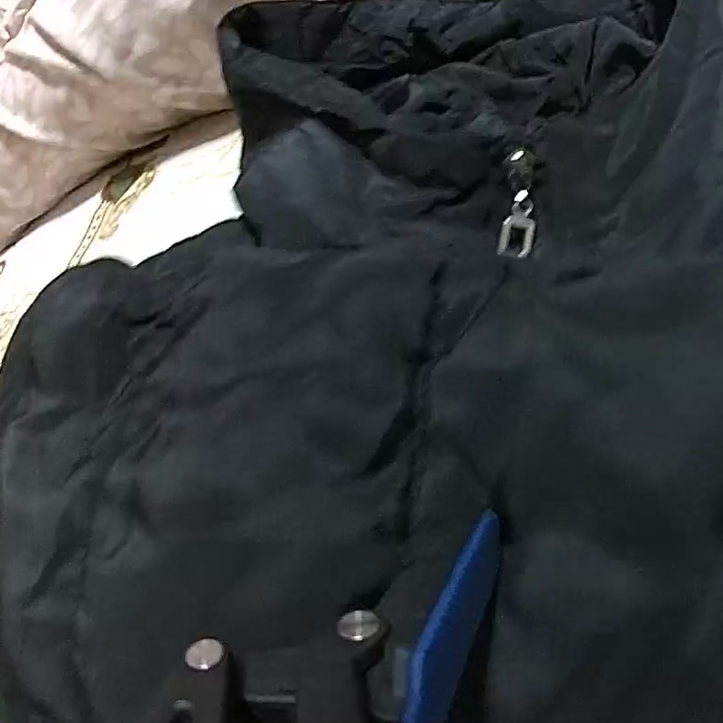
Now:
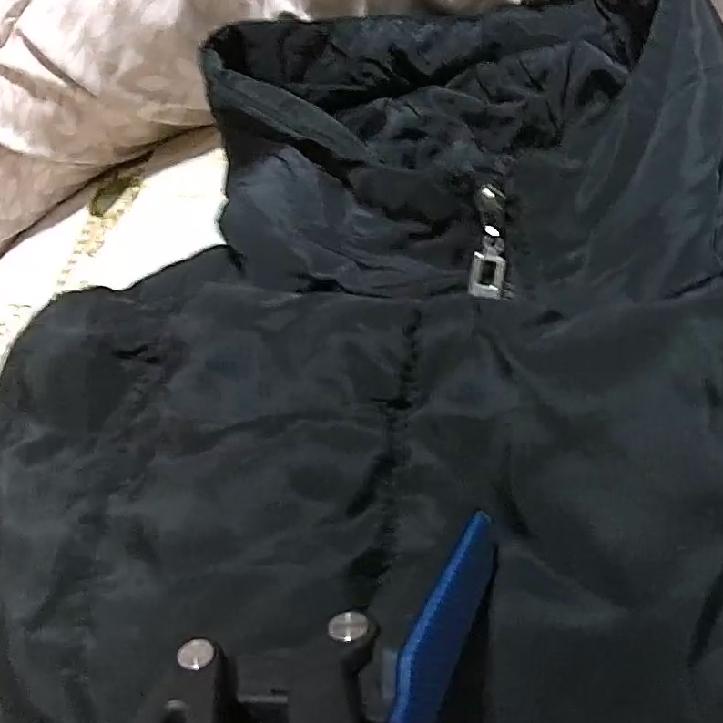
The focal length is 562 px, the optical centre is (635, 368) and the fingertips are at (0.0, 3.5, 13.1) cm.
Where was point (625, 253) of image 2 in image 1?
[657, 217]
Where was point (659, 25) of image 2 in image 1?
out of view
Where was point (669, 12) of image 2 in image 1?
out of view
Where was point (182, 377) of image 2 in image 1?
[194, 337]
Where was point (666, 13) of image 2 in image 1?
out of view
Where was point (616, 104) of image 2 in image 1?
[644, 74]
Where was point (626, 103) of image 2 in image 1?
[656, 72]
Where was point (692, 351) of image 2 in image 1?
out of view
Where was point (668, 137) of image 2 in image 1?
[699, 105]
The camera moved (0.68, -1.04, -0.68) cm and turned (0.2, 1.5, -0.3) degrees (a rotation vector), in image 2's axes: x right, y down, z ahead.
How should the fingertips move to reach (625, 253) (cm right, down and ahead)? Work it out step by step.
Match in image 1: (657, 217)
Lens distortion: small
With the camera's turn undone = (657, 217) rotated by (-0.2, -1.5, 0.3) degrees = (643, 219)
Parallax in y = 219 - 253 = -34 px
Pixels from centre = 219 - 368 = -149 px
Depth = (focal length * move down - pixels from centre * move ahead) / parallax = (562 * (-1.04) - (-149) * (-0.68)) / (-34) = (-584.48 - 101.32) / (-34) = -685.8 / (-34) = 20.2 cm
Right of the camera = (x - centre x) * depth / focal length = (625 - 635) * 20.2 / 562 = -0.4 cm
Down from the camera = (y - centre y) * depth / focal length = (253 - 368) * 20.2 / 562 = -4.1 cm
From the fingertips = (right, down, depth) - fingertips = (-0.4, -4.1, 20.2) - (0.0, 3.5, 13.1) = (-0.4, -7.6, 7.1) cm
Would the fingertips close on that exact spot? no
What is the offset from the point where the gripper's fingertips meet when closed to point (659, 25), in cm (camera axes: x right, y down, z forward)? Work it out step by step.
Match in image 1: out of view, so can't triangulate
Estimated depth ~ 22.3 cm
Right of the camera ~ 1.1 cm
Down from the camera ~ -15.7 cm
From the fingertips = (right, down, depth) - fingertips = (1.1, -15.7, 22.3) - (0.0, 3.5, 13.1) = (1.1, -19.2, 9.2) cm
Would the fingertips close on that exact spot? no
